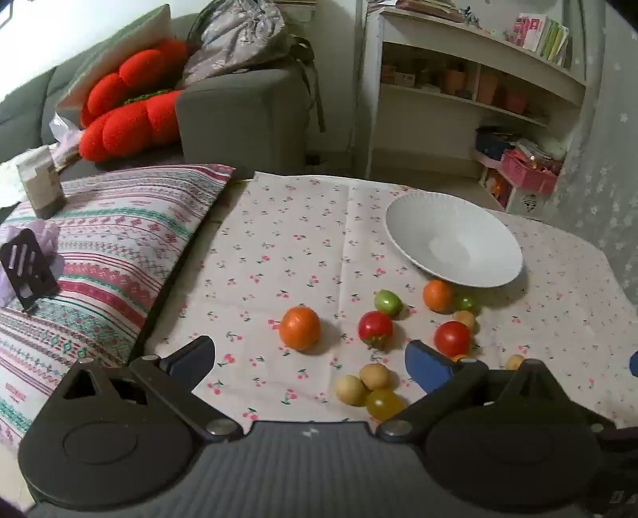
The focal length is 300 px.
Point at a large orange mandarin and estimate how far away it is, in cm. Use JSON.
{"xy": [300, 326], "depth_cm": 27.3}
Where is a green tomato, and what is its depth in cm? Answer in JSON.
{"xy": [386, 303], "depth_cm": 31.3}
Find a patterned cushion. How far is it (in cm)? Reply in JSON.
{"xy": [127, 225], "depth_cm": 33.3}
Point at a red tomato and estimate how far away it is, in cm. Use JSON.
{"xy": [453, 335], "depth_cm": 26.7}
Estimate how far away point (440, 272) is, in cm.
34.3
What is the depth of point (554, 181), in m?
0.942
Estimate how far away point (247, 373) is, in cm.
27.1
